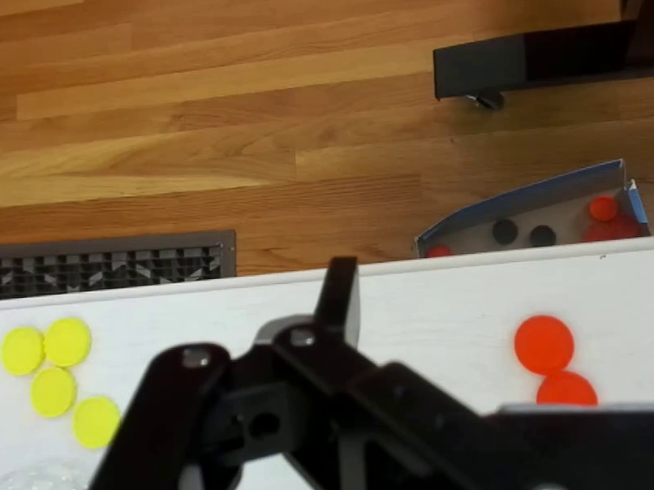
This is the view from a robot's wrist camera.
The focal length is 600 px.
- in the picture, is the orange circle at column 541, row 334 down or up relative to the orange-red circle at column 603, row 207?
- down
- Is the orange circle at column 541, row 334 less wide than 60 millimetres? Write 1 for yes and 0 for no.
- 1
- which direction does the orange circle at column 541, row 334 have to move sideways to be centered in the pic?
- left
